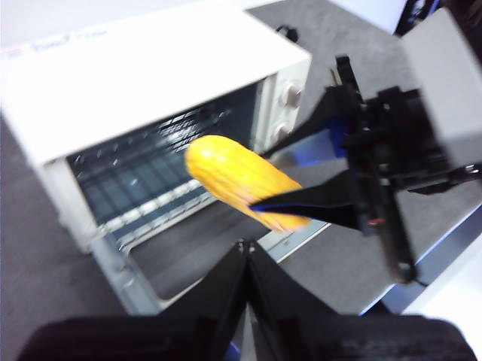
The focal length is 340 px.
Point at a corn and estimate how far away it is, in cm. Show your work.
Pixel: (236, 176)
Opposite edges: (234, 206), (263, 159)
Span in pixels = sqrt((263 - 234)**2 + (206 - 159)**2) = 55 px
True span ~ 4.5 cm
Distance from the camera = focal length * true span / span in pixels = 340 * 4.5 / 55 = 27.8 cm
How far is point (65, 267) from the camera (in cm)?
44.5
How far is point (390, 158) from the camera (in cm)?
22.1
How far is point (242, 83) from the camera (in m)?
0.398
